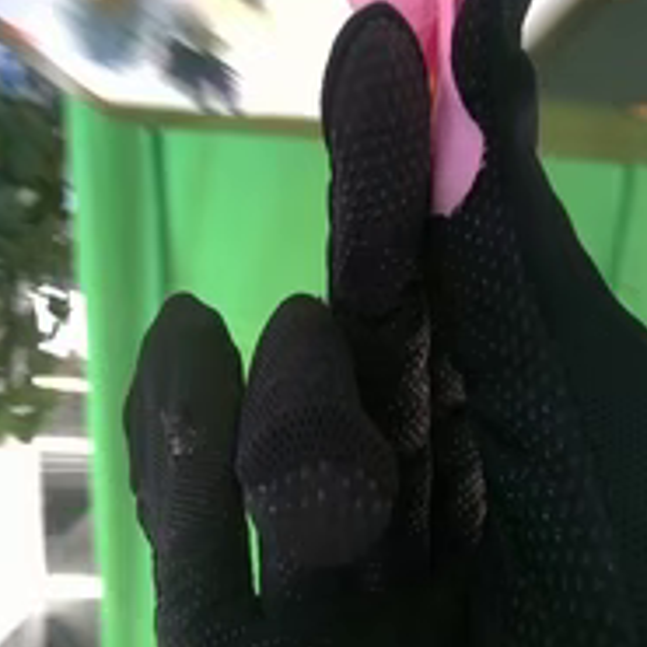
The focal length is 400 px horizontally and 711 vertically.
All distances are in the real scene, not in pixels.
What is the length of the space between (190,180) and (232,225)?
0.527ft

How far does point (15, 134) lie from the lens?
2183 mm

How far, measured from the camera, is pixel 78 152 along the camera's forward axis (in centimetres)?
118.0

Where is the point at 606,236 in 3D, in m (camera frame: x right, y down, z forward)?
(0.778, -0.135, 1.055)

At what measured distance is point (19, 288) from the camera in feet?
7.508

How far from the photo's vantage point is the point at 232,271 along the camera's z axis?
1.230 m

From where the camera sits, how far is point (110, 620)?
4.004 ft

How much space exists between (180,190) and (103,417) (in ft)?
1.493

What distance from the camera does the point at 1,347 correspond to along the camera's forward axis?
224.9cm

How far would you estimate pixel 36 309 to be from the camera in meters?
2.343

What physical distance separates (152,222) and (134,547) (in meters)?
0.571

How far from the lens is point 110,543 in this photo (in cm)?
122.0

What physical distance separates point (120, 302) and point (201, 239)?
0.262m

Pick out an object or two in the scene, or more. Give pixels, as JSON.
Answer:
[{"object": "pink flower", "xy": [459, 138]}]

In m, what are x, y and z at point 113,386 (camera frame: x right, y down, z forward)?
(-0.640, 0.109, 1.221)
